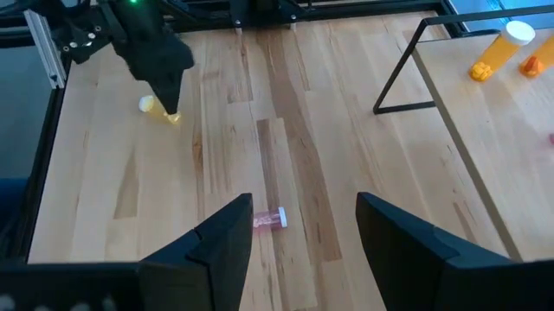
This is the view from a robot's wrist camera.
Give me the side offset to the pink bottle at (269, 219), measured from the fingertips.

2.8 centimetres left

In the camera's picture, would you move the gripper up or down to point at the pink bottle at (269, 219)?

Down

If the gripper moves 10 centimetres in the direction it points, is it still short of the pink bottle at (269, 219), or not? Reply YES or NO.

YES

